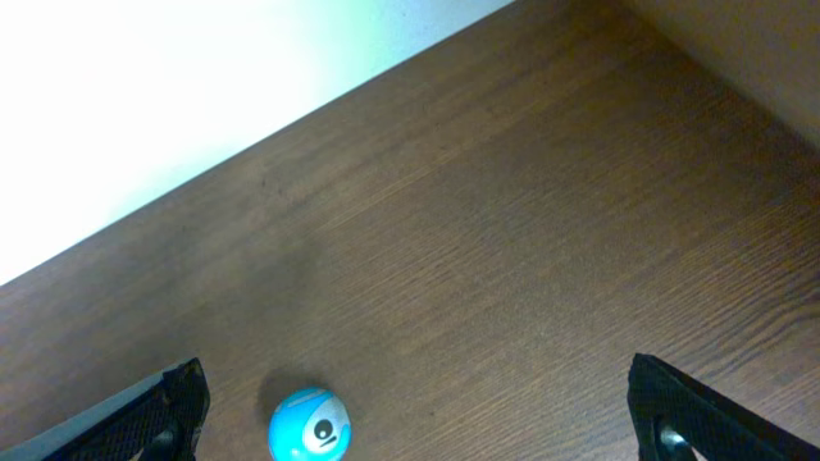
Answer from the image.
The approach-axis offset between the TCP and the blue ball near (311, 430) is 12.6 cm.
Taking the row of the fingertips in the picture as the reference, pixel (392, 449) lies below it.
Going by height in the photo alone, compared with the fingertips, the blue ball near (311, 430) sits lower.
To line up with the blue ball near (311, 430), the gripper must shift left.
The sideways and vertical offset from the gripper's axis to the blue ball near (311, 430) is 6.5 cm to the left and 17.0 cm down.
